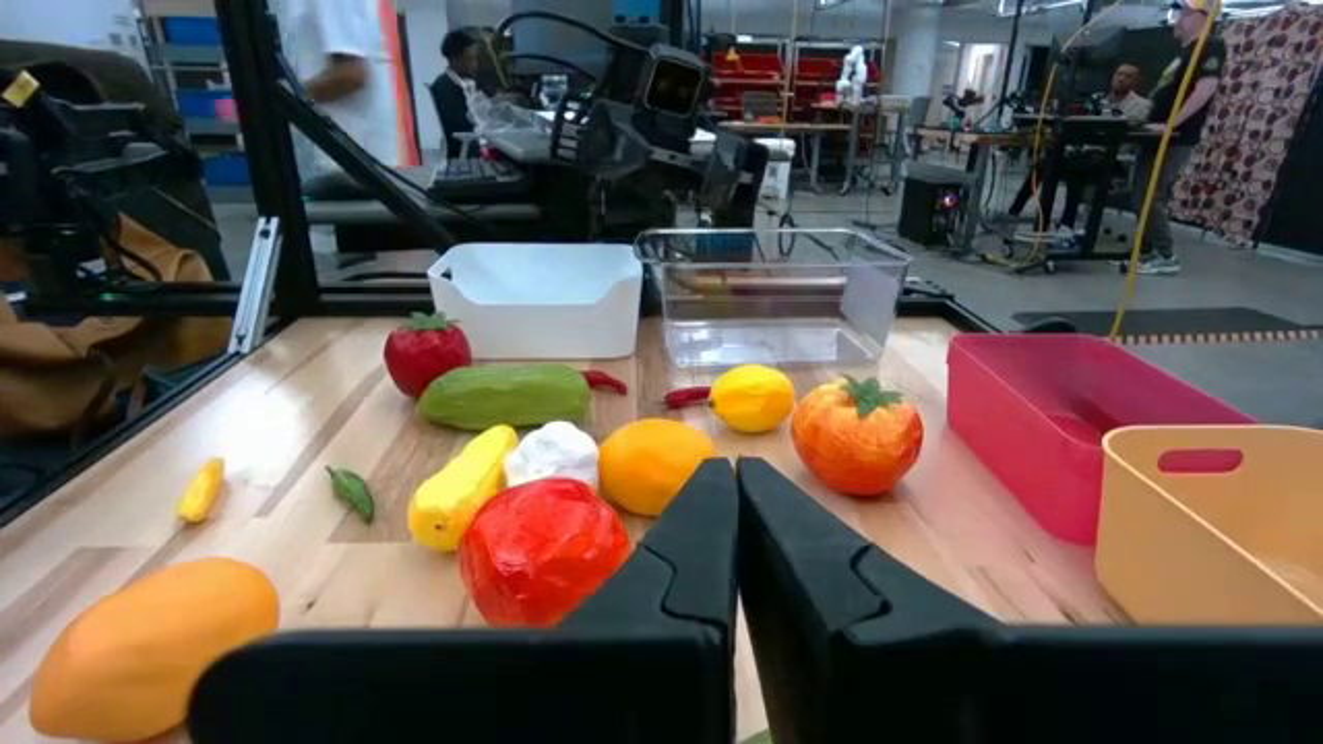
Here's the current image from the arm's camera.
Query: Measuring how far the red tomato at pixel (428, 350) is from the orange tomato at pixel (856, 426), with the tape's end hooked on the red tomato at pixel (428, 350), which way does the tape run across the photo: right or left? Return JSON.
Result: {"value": "right"}
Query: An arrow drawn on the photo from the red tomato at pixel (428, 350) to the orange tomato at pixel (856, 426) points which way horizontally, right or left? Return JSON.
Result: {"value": "right"}
